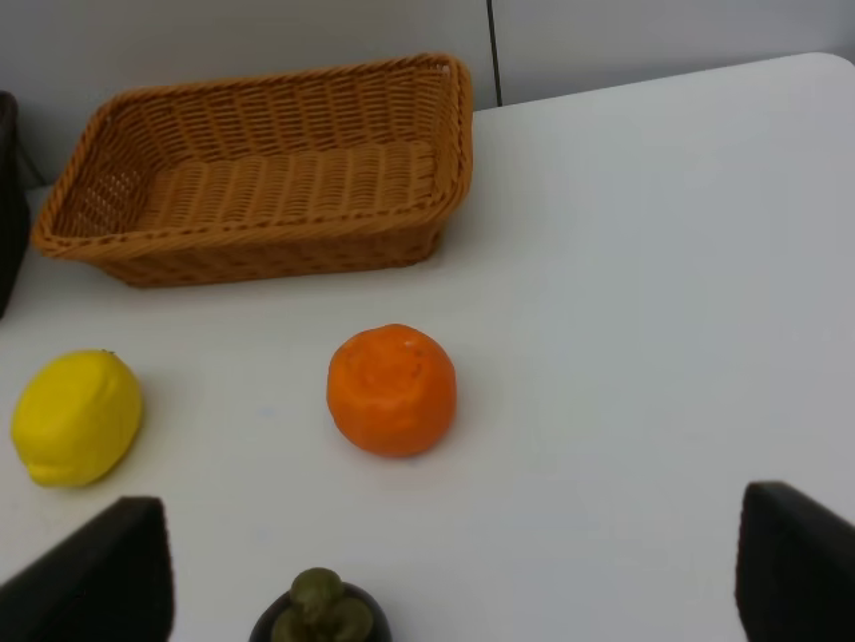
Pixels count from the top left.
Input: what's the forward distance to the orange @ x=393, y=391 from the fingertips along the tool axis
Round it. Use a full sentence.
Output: The approach-axis offset between the TCP and the orange @ x=393, y=391 is 27cm.
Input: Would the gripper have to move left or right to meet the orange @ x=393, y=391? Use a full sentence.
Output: Relative to the end effector, the orange @ x=393, y=391 falls on the left.
